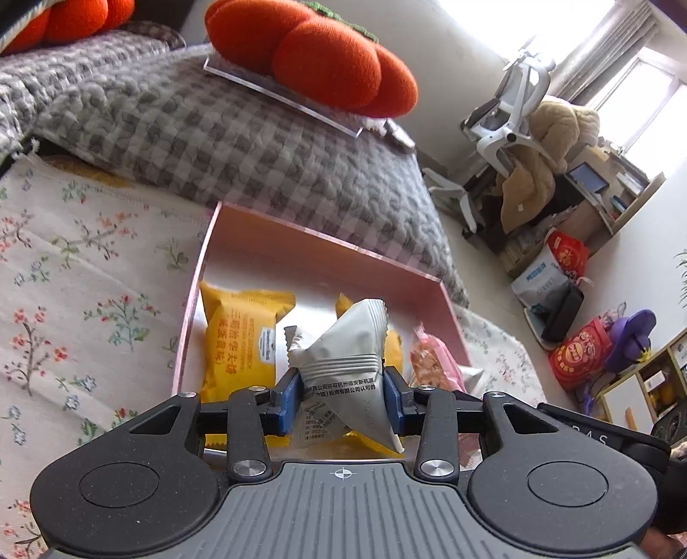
- Of the yellow packet @ (241, 340) and the pink box @ (326, 254), which one is farther from the camera?
- the pink box
- Of the floral cloth @ (86, 280) and the grey checked cushion @ (241, 142), which one is farther from the camera?
- the grey checked cushion
- Of the pink packet @ (434, 357) and the orange pumpkin-shaped pillow @ (309, 56), which one is farther from the camera?
- the orange pumpkin-shaped pillow
- Of the surface at (425, 38) and the silver-grey snack packet @ (344, 370), which one is farther from the camera?
- the surface at (425, 38)
- Of the surface at (436, 43) and the surface at (443, 87), which one is farther from the camera?
- the surface at (443, 87)
- Of the surface at (557, 183) and the surface at (298, 236), which one is farther from the camera?
- the surface at (557, 183)
